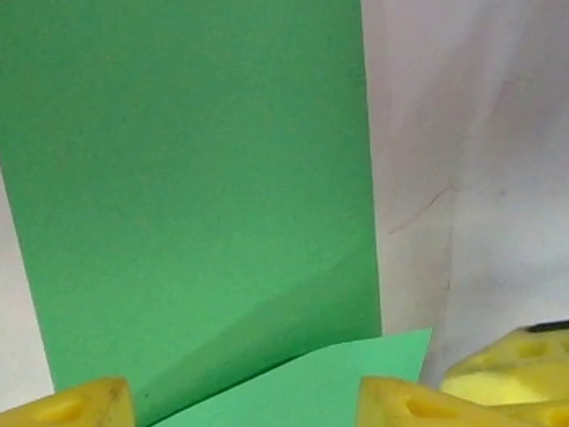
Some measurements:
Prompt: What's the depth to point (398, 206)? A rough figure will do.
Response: 0.20 meters

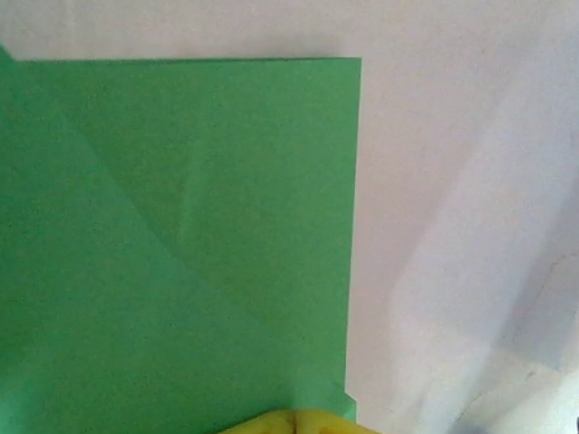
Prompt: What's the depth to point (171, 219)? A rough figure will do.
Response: 0.06 meters

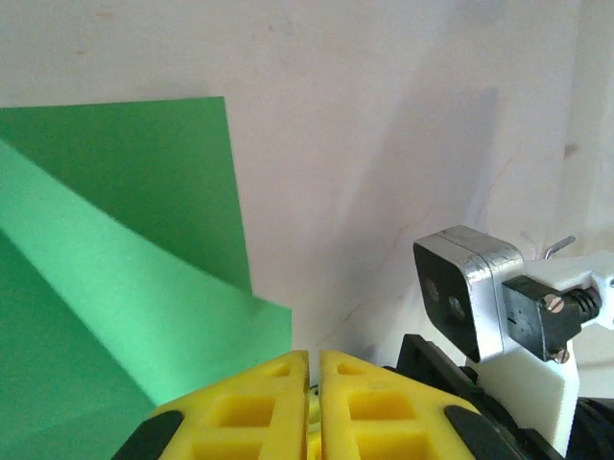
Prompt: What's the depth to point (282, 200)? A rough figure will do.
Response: 0.15 meters

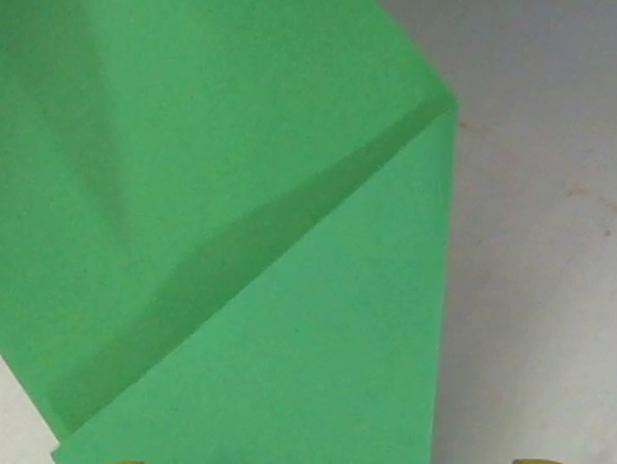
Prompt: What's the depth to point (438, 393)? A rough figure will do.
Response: 0.12 meters

